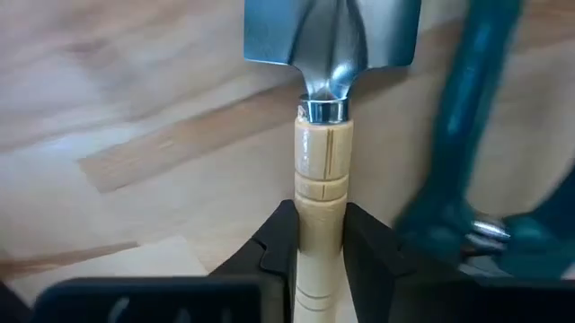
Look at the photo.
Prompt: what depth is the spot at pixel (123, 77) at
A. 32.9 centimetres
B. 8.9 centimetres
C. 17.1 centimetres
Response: B.

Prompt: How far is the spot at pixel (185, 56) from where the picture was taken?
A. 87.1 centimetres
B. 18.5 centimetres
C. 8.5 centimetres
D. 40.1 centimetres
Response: C.

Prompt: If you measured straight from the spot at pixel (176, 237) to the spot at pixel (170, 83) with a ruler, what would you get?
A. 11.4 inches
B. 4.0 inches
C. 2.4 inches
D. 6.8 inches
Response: C.

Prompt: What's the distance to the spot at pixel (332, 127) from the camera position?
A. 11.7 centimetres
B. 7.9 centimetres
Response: B.

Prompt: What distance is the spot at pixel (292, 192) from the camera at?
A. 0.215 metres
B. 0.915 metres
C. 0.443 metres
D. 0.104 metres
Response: D.

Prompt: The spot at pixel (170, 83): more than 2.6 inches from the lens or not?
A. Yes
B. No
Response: A.

